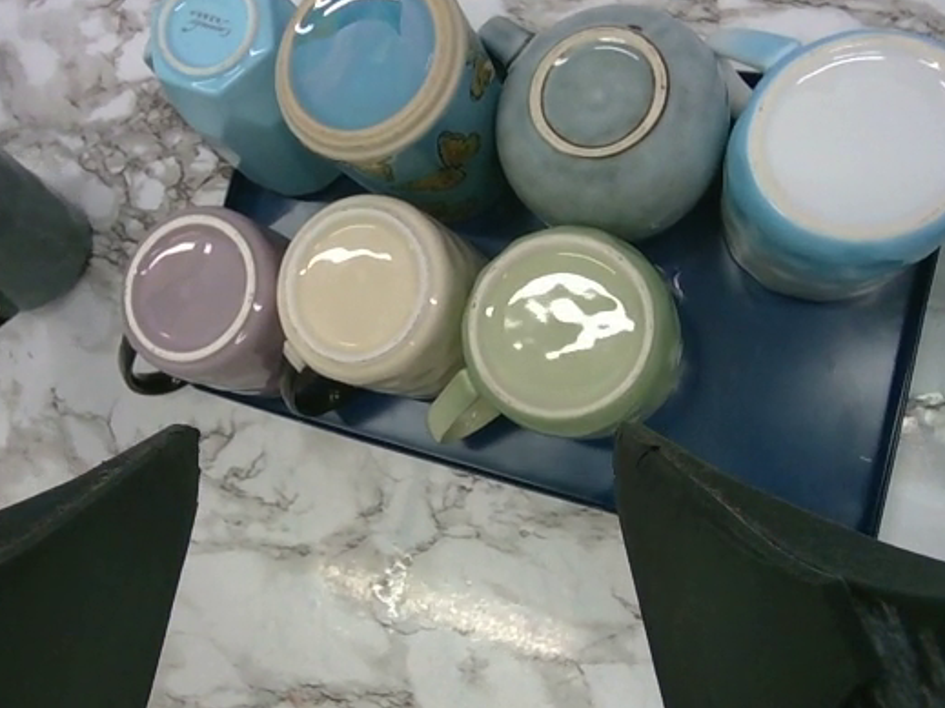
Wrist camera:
Query: Between the lilac mug at column 203, row 324 and the green mug at column 570, row 317, which has the larger pixel column number, counting from the image's left edge: the lilac mug at column 203, row 324 or the green mug at column 570, row 317?
Result: the green mug
Query: Suppose someone rolled the green mug at column 570, row 317 directly at the lilac mug at column 203, row 324. Would it head toward the right or left of the photo?
Result: left
